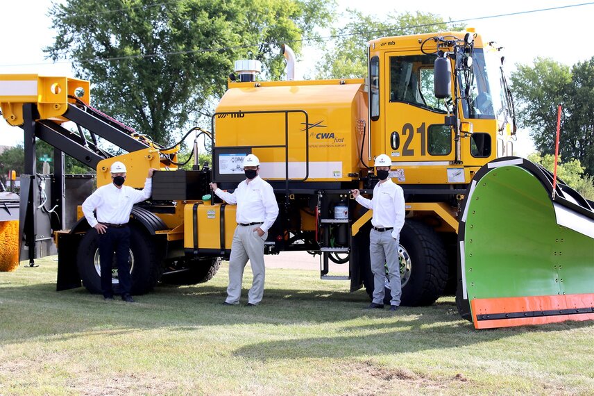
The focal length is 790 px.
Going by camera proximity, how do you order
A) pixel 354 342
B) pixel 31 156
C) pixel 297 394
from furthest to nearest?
pixel 31 156 > pixel 354 342 > pixel 297 394

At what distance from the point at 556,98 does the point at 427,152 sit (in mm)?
50393

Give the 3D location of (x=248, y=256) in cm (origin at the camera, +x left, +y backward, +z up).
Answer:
(64, -1049, -78)

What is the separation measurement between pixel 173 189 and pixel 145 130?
993 inches

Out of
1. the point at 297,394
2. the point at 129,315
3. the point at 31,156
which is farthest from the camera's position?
the point at 31,156

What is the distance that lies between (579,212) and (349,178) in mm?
3293

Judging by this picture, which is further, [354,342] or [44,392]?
[354,342]

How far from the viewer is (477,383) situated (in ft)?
20.1

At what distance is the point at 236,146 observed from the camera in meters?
10.8

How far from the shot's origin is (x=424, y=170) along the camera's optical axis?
10164 mm

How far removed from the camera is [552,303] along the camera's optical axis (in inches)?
345

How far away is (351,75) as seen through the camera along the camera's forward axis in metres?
46.6

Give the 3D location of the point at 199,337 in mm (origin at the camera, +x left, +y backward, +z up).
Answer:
(985, -7992, -1406)

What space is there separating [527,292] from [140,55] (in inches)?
1126

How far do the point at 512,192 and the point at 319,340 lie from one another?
2710 mm

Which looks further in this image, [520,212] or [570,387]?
[520,212]

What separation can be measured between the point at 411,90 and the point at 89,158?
5.30 meters

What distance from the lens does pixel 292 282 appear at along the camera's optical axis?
512 inches

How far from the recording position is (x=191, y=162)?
514 inches

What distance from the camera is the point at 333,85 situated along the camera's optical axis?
35.7 feet

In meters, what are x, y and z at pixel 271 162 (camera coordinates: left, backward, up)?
(0.34, -10.75, 0.49)

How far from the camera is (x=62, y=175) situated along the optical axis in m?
13.2

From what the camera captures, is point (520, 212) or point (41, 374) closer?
point (41, 374)
